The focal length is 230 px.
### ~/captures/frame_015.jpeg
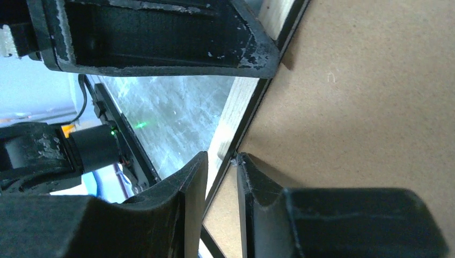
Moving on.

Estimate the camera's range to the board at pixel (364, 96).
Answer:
9.0 centimetres
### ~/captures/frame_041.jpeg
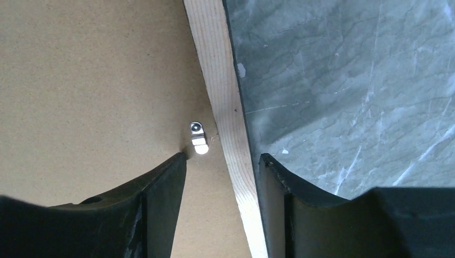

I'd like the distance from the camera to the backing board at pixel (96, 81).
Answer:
13.2 centimetres
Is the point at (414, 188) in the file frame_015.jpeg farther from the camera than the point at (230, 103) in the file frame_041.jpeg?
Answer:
no
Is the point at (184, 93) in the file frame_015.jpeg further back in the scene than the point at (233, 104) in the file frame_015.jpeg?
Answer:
yes
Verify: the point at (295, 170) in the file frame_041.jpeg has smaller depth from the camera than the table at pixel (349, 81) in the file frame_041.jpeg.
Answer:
no
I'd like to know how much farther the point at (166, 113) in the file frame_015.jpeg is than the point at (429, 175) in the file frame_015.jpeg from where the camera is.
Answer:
15.8 centimetres
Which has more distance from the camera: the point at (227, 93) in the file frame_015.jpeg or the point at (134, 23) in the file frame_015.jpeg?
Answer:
the point at (227, 93) in the file frame_015.jpeg
